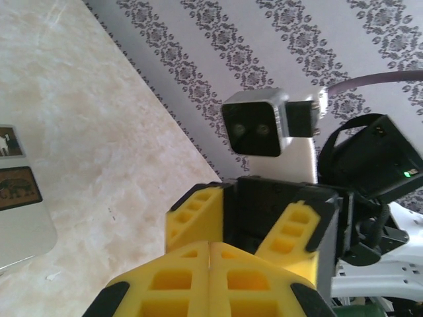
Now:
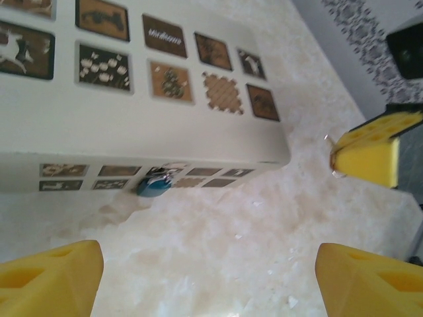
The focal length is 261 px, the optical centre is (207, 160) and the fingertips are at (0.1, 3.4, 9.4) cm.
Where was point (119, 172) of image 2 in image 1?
out of view
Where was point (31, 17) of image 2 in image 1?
out of view
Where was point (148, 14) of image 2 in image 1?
out of view
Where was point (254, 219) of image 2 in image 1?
[49, 296]
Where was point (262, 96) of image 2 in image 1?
[12, 179]
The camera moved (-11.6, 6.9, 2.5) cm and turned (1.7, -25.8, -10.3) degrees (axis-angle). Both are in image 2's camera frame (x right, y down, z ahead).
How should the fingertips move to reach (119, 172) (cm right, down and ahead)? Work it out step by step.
Match in image 1: out of view, so can't triangulate
Estimated depth ≈ 19.6 cm
Right of the camera = (x − centre x) × depth / focal length = (119 − 207) × 19.6 / 261 = -6.6 cm
Down from the camera = (y − centre y) × depth / focal length = (172 − 160) × 19.6 / 261 = 0.9 cm
From the fingertips = (right, down, depth) − fingertips = (-6.6, 0.9, 19.6) − (0.1, 3.4, 9.4) = (-6.7, -2.5, 10.2) cm
Between the fingers? no
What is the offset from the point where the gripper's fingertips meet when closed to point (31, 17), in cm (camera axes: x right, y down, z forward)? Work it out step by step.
Match in image 1: out of view, so can't triangulate
Estimated depth ≈ 16.6 cm
Right of the camera = (x − centre x) × depth / focal length = (31 − 207) × 16.6 / 261 = -11.2 cm
Down from the camera = (y − centre y) × depth / focal length = (17 − 160) × 16.6 / 261 = -9.1 cm
From the fingertips = (right, down, depth) − fingertips = (-11.2, -9.1, 16.6) − (0.1, 3.4, 9.4) = (-11.3, -12.5, 7.2) cm
Between the fingers? no
